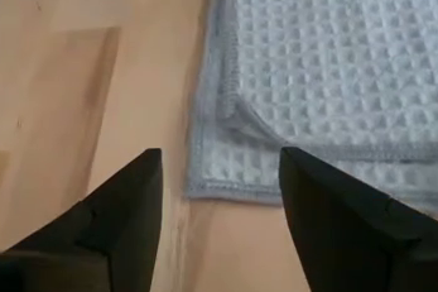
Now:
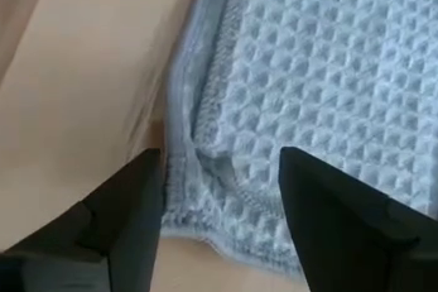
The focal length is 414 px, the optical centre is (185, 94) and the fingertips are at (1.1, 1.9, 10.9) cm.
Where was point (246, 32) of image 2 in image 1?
[243, 43]
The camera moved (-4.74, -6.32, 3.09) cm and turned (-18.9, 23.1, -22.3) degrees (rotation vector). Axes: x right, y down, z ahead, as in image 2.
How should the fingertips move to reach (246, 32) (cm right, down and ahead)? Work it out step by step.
In image 1: (243, 43)
Lens distortion: small
Without the rotation = (243, 43) rotated by (18.9, -23.1, 22.3) degrees = (120, -112)
Parallax in y = -112 - 32 = -144 px
Pixels from centre = -112 - 94 = -206 px
Depth = (focal length * move down - pixels from centre * move ahead) / parallax = (414 * (-6.32) - (-206) * 3.09) / (-144) = (-2616.48 - (-636.54)) / (-144) = -1979.94 / (-144) = 13.7 cm
Right of the camera = (x - centre x) * depth / focal length = (246 - 185) * 13.7 / 414 = 2.0 cm
Down from the camera = (y - centre y) * depth / focal length = (32 - 94) * 13.7 / 414 = -2.1 cm
Offset = (right, down, depth) - fingertips = (2.0, -2.1, 13.7) - (1.1, 1.9, 10.9) = (0.9, -4.0, 2.8) cm
Is that point where the fingertips would close? no
